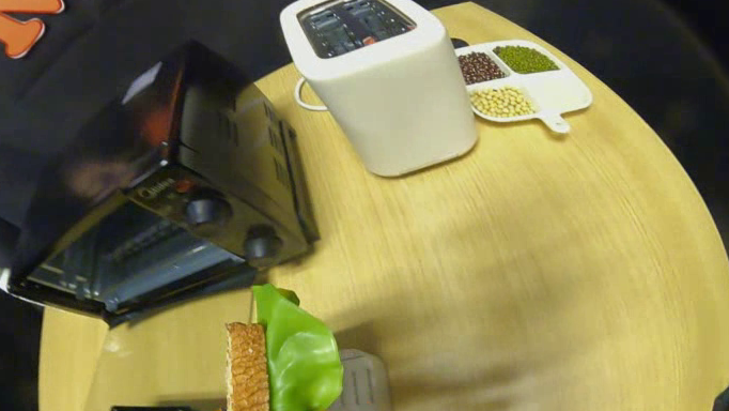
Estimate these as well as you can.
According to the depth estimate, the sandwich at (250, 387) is 4 inches from the camera.
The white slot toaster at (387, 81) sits 10 inches from the camera.
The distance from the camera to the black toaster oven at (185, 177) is 8 inches.
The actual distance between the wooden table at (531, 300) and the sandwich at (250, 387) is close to 9 inches.
